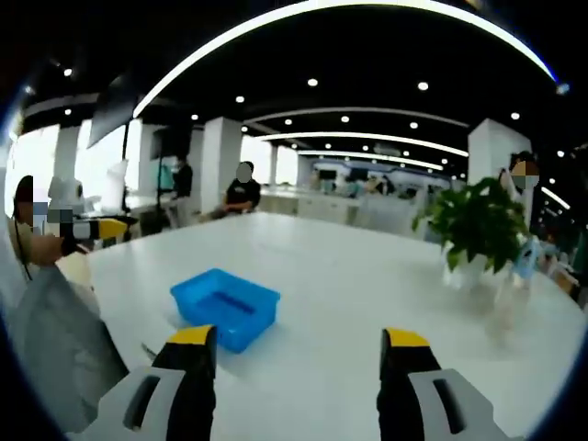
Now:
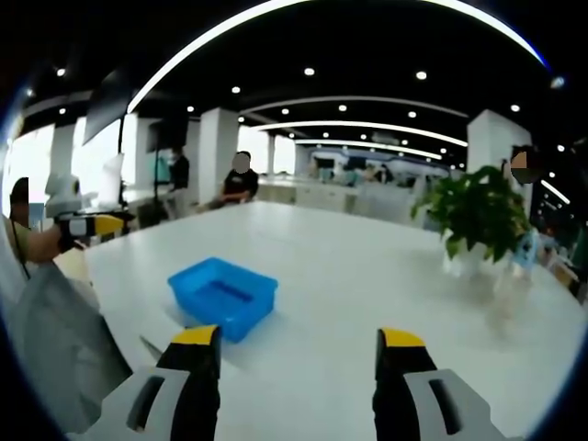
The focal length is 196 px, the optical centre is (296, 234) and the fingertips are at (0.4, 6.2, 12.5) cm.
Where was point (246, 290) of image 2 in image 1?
[249, 302]
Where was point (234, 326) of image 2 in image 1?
[236, 337]
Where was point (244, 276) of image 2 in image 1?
[247, 287]
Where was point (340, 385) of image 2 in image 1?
[341, 394]
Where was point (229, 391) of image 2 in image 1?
[228, 399]
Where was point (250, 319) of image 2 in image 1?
[252, 330]
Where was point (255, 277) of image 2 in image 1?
[258, 290]
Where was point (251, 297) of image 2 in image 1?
[253, 309]
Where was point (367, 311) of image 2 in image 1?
[368, 322]
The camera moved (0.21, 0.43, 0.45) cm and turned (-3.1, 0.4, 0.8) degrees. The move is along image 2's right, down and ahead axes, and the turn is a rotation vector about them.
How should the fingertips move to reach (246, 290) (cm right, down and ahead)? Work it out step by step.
In image 1: (249, 302)
Lens distortion: small
Without the rotation = (249, 302) rotated by (3.1, -0.4, -0.8) degrees = (249, 291)
Shift in x = 249 - 246 = 3 px, too small to triangulate
Depth by eye ≈ 34.8 cm
Right of the camera ≈ -9.4 cm
Down from the camera ≈ 10.6 cm
From the fingertips = (right, down, depth) - fingertips = (-9.4, 10.6, 34.8) - (0.4, 6.2, 12.5) = (-9.8, 4.4, 22.3) cm
Between the fingers? no
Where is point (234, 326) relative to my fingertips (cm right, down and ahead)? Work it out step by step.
In image 1: (236, 337)
Lens distortion: too large to triangulate
Depth by eye ≈ 22.9 cm
Right of the camera ≈ -8.2 cm
Down from the camera ≈ 12.2 cm
From the fingertips = (right, down, depth) - fingertips = (-8.2, 12.2, 22.9) - (0.4, 6.2, 12.5) = (-8.6, 6.0, 10.4) cm
Between the fingers? no
